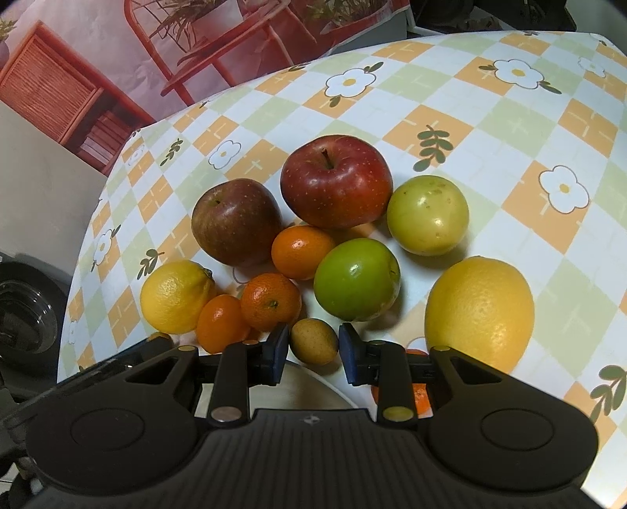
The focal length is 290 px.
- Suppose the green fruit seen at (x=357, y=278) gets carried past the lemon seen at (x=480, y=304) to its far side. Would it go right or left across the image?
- right
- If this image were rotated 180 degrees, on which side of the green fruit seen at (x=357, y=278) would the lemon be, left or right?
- left
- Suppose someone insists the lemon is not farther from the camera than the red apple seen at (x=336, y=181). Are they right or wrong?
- right
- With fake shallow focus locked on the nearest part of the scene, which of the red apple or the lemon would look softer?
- the red apple
